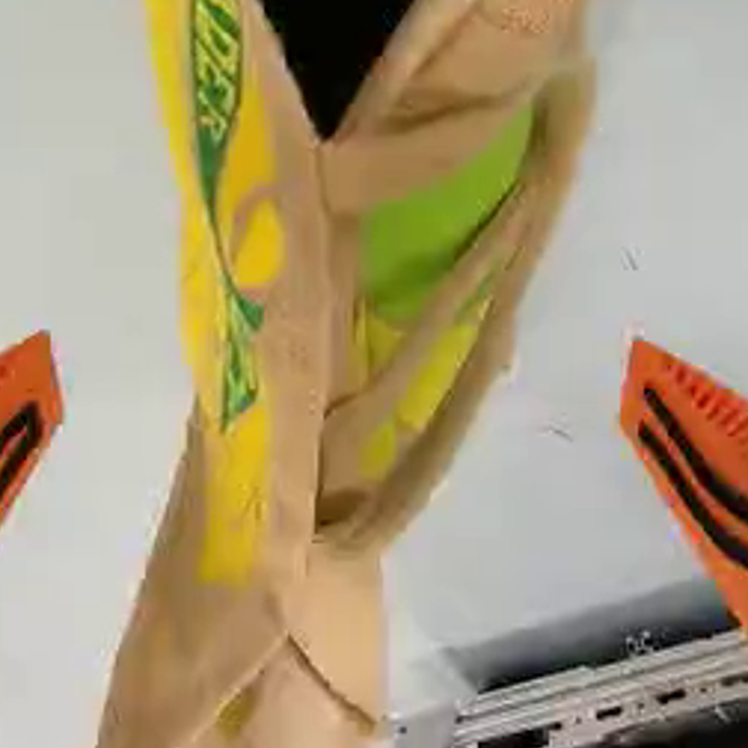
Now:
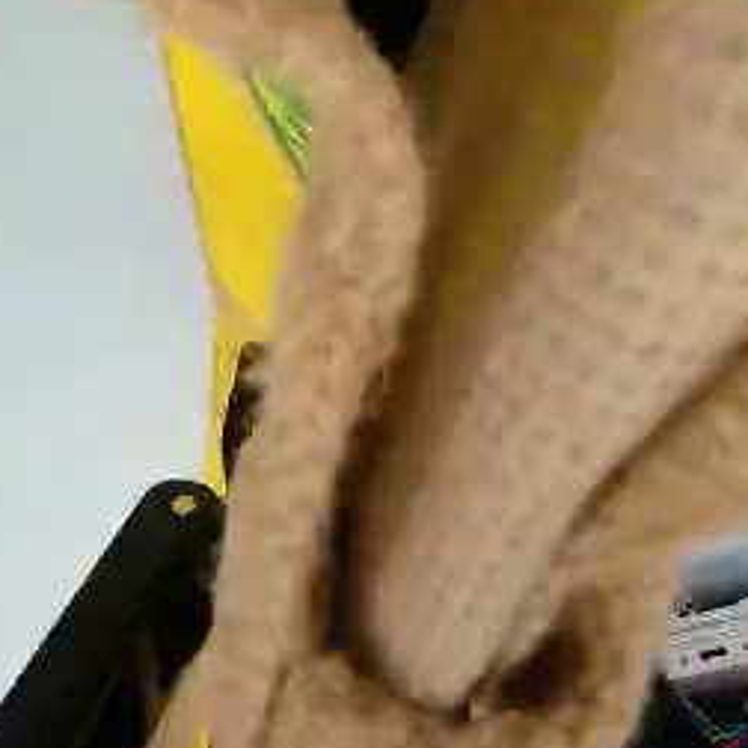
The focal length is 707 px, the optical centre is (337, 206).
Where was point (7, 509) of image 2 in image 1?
[26, 548]
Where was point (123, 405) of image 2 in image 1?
[132, 434]
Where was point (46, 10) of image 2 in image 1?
out of view
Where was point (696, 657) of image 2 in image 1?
out of view
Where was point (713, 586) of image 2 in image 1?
out of view
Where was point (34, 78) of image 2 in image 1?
out of view
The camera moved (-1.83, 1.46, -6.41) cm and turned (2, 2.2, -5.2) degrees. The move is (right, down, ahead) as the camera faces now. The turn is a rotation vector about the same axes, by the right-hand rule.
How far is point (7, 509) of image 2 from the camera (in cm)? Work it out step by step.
Same point in image 1: (26, 548)
Lens distortion: small
Corrected for the turn = (26, 548) rotated by (-2, -2.2, 5.2) degrees = (-45, 554)
Disparity in x = -45 - 7 = -52 px
Pixels from centre = -45 - 337 = -382 px
Depth = (focal length · move right - pixels from centre · move ahead) / disparity = (707 · (-1.83) - (-382) · (-6.41)) / (-52) = (-1293.81 - 2448.62) / (-52) = -3742.43 / (-52) = 72.0 cm
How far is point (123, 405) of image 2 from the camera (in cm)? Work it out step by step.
Same point in image 1: (132, 434)
Lens distortion: small
Corrected for the turn = (132, 434) rotated by (-2, -2.2, 5.2) degrees = (78, 443)
Disparity in x = 78 - 123 = -45 px
Pixels from centre = 78 - 337 = -259 px
Depth = (focal length · move right - pixels from centre · move ahead) / disparity = (707 · (-1.83) - (-259) · (-6.41)) / (-45) = (-1293.81 - 1660.19) / (-45) = -2954 / (-45) = 65.6 cm
